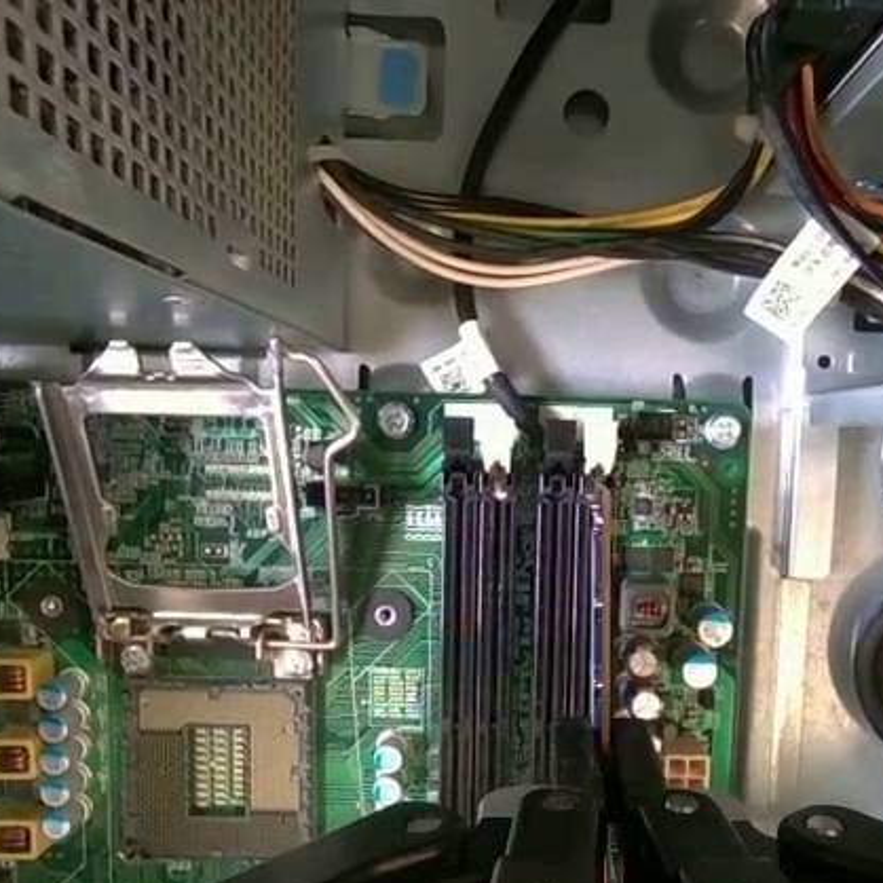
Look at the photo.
1. For a two-finger grasp, how wide is the CPU socket? Reply in plain English.
I'd estimate 4.0 centimetres.
2. What depth does the camera see the ram at? Reply in plain English.
The camera is 17.2 centimetres from the ram.
3. What depth would a depth sensor at the camera report for the CPU socket? Reply in plain English.
18.8 centimetres, roughly.
4. Estimate the true distance between the ram seen at (605, 611) and the CPU socket seen at (205, 761). Reply in plain English.
Around 9.8 centimetres.
